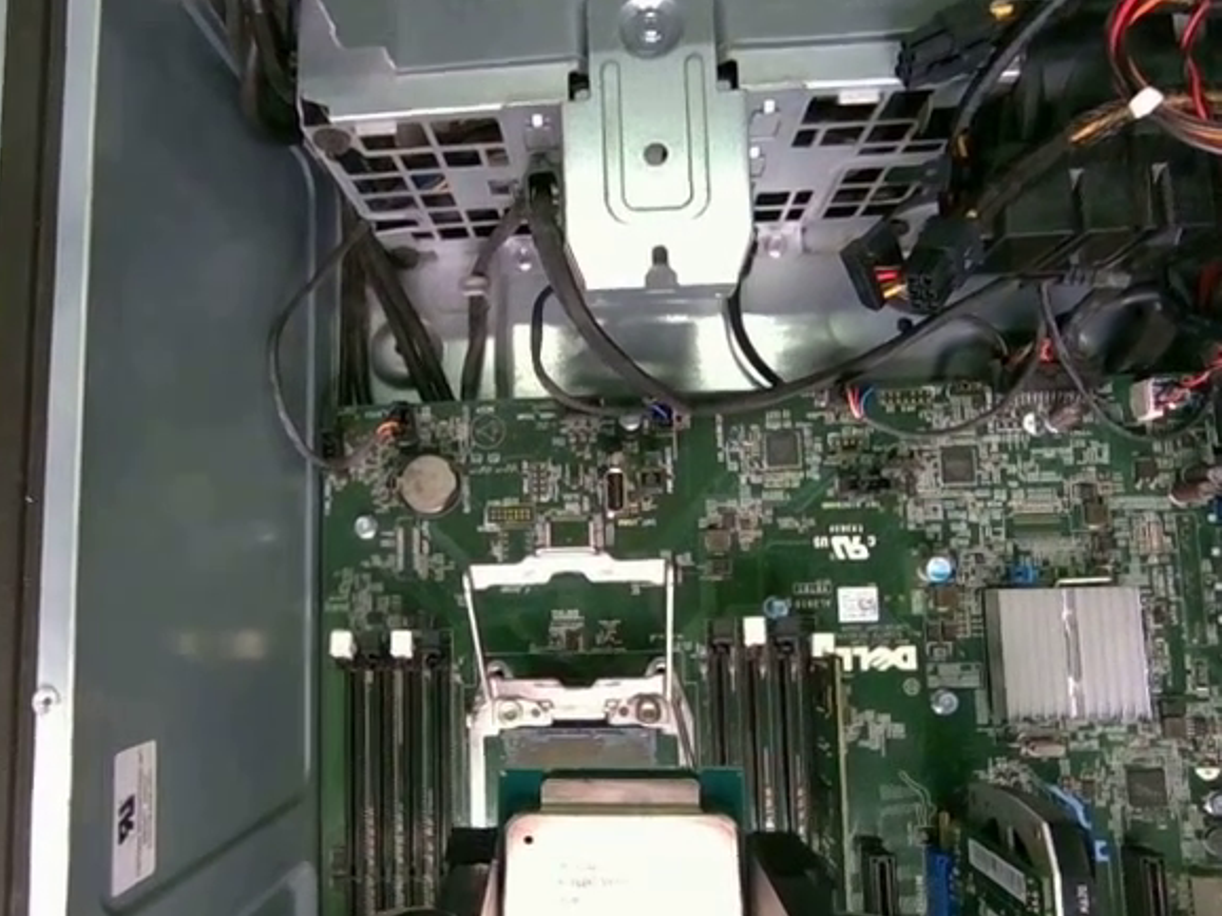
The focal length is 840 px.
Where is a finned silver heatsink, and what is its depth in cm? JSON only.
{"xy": [1068, 651], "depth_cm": 26.3}
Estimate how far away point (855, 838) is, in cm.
27.2
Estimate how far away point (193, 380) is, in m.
0.210
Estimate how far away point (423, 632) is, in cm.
27.8
